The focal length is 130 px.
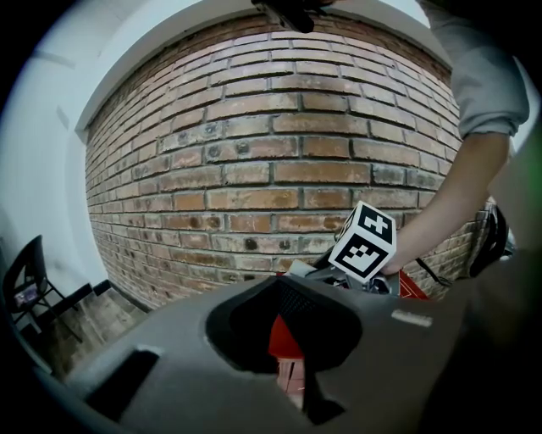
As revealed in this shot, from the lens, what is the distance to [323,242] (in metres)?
0.31

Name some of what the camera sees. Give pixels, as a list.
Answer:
- red box [284,342]

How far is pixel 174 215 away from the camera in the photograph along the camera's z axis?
337 millimetres

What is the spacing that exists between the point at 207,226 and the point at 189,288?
296 mm

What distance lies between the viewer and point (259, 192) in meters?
0.30

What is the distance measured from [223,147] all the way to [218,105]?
0.12 meters

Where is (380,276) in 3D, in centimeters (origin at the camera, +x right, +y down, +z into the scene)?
(16.9, 9.8, 15.7)

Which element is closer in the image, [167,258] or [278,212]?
[278,212]

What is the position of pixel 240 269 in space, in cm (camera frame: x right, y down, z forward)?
(-9.9, 15.7, 35.0)

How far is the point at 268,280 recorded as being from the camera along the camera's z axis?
9.4 centimetres

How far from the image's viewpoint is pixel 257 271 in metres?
0.34

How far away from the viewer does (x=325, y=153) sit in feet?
0.87

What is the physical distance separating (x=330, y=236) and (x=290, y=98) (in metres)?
0.35

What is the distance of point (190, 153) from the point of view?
11.54 inches

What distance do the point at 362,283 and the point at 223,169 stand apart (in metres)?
0.36

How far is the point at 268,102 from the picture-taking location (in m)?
0.25

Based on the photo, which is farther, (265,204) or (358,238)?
(265,204)

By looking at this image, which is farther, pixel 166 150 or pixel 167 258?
pixel 167 258
